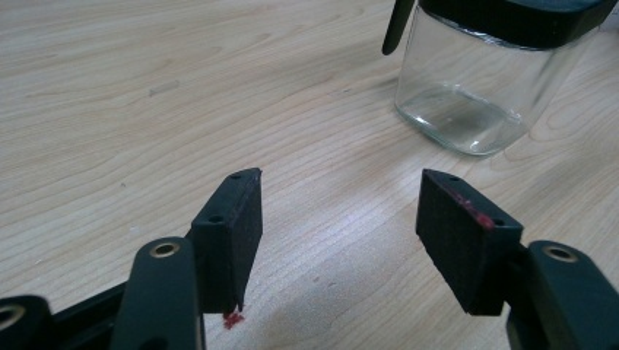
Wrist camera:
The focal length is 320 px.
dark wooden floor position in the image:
Not found.
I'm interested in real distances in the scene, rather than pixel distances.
line length point (270,207) to point (451,142):
11 centimeters.
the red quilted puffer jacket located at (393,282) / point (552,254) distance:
Not in view.
distance between point (591,98) and point (537,175):
11 centimeters.
jar pixel:
(473,80)
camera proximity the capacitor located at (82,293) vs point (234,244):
No capacitor in view.
